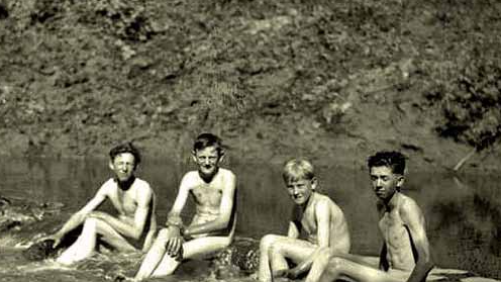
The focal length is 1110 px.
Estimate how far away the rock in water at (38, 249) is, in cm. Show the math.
Endpoints: (24, 256), (56, 245)
Actual size: about 35.2 cm
Size in the image = sqrt((56 - 24)^2 + (256 - 245)^2) = 34 px
Depth = focal length * actual size / size in the image = 1110 * 35.2 / 34 = 1149.2 cm
